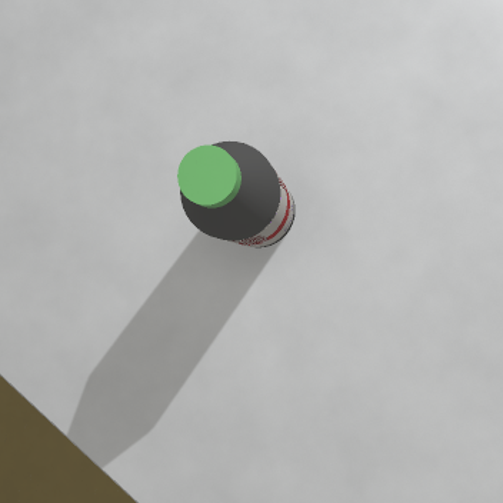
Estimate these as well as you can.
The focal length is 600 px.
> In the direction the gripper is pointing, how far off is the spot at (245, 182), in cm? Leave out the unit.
23.1
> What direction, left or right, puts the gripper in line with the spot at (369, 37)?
right
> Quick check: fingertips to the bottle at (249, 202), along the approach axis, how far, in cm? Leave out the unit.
23.5
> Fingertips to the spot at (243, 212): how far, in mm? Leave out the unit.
237
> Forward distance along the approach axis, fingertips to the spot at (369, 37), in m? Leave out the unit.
0.412
